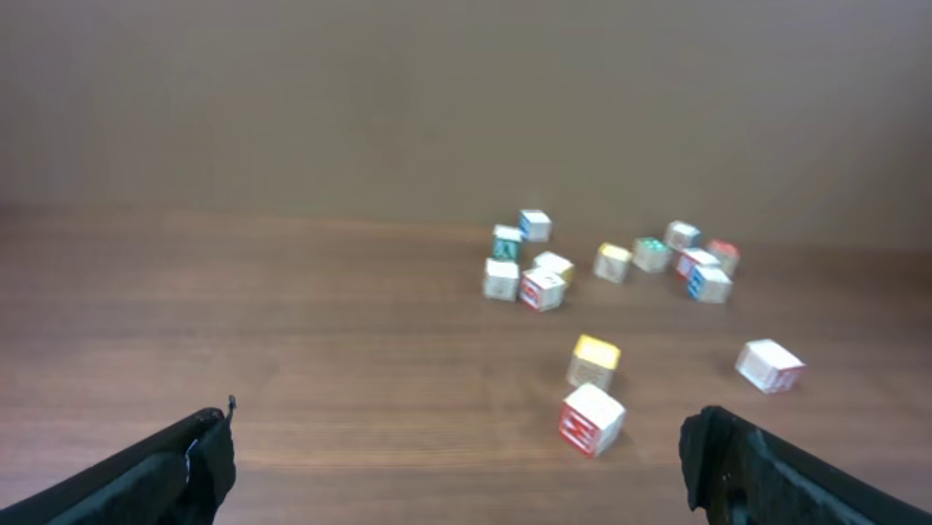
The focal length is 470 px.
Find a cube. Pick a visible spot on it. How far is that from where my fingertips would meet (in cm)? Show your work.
Where the fingertips would meet: pixel (461, 432), depth: about 9.5 cm
Cube: pixel (593, 413), depth: about 31.6 cm
Forward = object depth - fingertip depth = 31.6 - 9.5 = 22.1 cm
Right of the fingertips: about 8.6 cm
Down from the fingertips: about 6.6 cm
Total distance = sqrt(forward^2 + right^2 + down^2) = sqrt(22.1^2 + 8.6^2 + 6.6^2) = 24.6 cm
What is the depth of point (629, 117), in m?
0.592
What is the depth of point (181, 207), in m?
0.588
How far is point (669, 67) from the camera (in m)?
0.566
